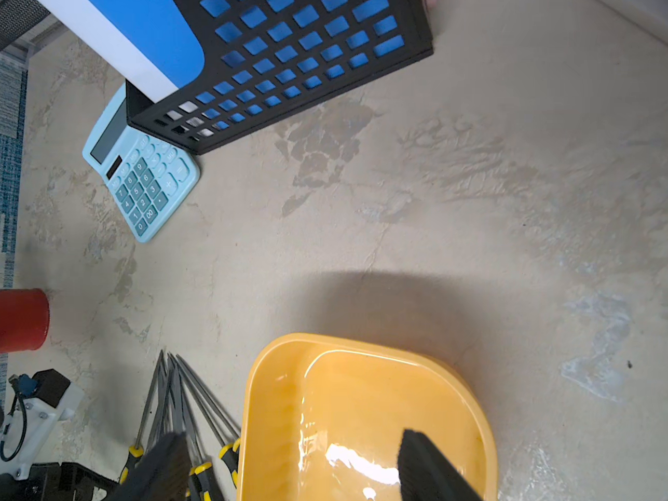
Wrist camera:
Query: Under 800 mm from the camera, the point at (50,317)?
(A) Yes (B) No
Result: (A)
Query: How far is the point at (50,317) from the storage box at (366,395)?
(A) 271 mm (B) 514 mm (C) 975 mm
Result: (B)
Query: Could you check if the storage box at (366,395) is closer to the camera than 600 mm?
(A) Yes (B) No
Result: (A)
